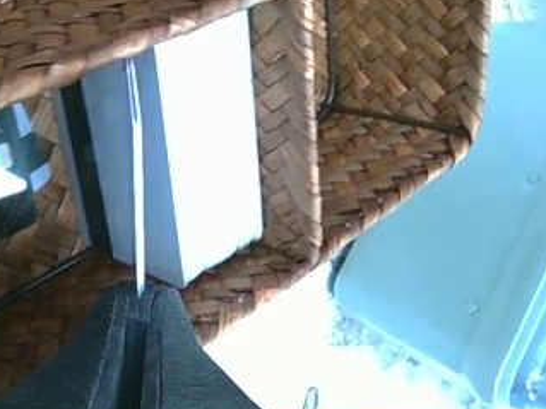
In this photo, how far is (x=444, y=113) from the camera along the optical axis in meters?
0.297

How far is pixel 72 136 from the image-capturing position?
0.731ft

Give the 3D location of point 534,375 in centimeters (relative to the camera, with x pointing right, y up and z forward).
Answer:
(11.4, -7.6, 31.4)

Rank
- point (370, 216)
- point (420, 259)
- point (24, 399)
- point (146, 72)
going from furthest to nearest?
point (420, 259), point (370, 216), point (146, 72), point (24, 399)

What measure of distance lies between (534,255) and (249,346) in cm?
14.3

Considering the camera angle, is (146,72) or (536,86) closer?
(146,72)

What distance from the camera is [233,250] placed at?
0.225 m

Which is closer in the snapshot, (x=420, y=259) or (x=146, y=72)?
(x=146, y=72)

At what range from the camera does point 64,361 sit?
0.314ft

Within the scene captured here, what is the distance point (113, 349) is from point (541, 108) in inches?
12.33

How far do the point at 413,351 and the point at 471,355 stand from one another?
38mm

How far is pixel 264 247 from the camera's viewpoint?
236 millimetres

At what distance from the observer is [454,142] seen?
290mm

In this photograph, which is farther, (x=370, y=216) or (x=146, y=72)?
(x=370, y=216)

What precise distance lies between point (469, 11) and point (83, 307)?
0.183 m

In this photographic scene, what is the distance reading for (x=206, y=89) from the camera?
7.72 inches

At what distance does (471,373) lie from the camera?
1.076 feet

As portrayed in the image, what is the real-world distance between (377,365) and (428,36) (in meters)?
0.261

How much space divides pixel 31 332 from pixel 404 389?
37.7cm

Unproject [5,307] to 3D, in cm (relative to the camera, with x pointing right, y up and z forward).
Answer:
(-9.2, -3.5, 22.0)

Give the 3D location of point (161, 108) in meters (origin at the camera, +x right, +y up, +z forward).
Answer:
(-0.031, 0.027, 0.186)

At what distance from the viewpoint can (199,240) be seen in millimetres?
212

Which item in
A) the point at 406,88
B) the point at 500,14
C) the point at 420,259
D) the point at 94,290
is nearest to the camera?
the point at 94,290
